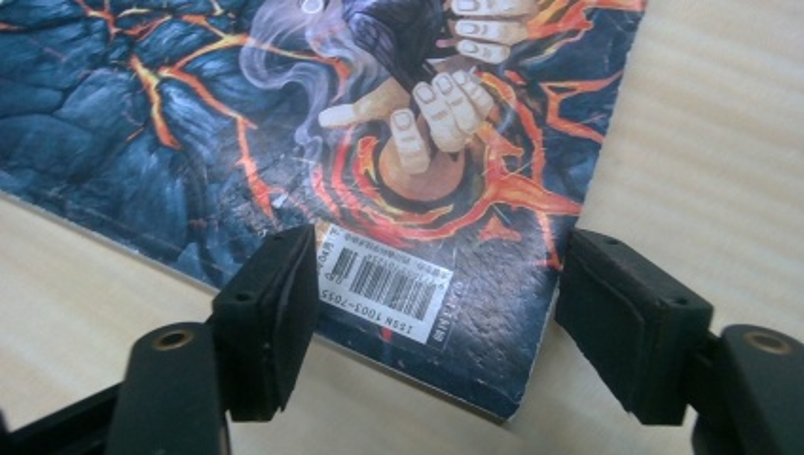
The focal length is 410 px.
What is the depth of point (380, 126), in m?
0.113
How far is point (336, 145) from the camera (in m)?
0.107
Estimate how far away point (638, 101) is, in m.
0.130
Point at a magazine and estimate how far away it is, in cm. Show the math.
Position in the image: (285, 114)
Edge pixels: (44, 210), (581, 210)
Span in the image = 581 - 44 = 537 px
Physical span: about 14.9 cm
Depth = focal length * physical span / span in the image = 410 * 14.9 / 537 = 11.4 cm
